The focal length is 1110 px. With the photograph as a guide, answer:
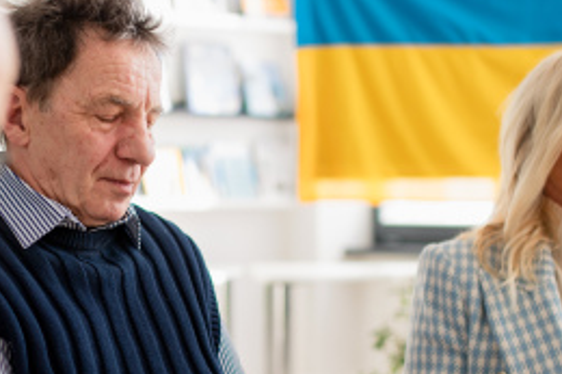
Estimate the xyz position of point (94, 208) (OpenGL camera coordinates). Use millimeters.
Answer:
(-284, -32, -1674)

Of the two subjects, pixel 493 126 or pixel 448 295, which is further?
pixel 493 126

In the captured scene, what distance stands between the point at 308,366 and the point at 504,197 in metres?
3.83

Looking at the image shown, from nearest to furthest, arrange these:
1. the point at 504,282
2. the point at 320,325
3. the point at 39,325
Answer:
the point at 39,325 → the point at 504,282 → the point at 320,325

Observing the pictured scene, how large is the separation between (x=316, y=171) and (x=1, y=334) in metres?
3.28

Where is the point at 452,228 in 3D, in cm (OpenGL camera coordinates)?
(87, -22, -583)

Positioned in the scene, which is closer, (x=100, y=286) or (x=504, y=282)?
(x=100, y=286)

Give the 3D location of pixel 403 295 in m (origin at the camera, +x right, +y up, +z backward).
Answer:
(0.52, -0.46, -4.80)

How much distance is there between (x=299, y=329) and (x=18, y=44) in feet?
14.2

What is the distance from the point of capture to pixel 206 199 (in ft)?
18.2

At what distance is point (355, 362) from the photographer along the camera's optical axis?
599 centimetres

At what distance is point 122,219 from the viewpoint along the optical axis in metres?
1.72

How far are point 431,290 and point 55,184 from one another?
2.37 feet

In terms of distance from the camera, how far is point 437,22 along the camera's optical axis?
15.4ft

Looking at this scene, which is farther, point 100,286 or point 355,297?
point 355,297

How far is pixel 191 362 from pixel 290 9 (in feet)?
14.8

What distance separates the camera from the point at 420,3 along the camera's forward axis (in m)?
4.63

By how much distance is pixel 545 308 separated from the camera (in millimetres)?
1957

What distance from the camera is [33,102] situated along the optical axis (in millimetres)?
1718

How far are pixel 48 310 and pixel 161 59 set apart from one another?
0.53m

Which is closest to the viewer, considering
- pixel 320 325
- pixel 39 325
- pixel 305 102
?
pixel 39 325

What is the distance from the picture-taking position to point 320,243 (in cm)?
592

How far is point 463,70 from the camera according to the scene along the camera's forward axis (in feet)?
15.4
